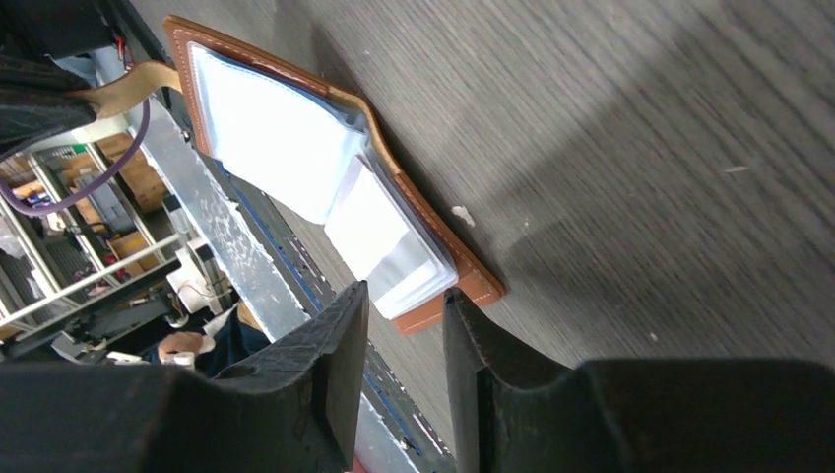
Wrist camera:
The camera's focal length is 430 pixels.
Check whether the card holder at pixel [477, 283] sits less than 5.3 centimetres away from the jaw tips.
Yep
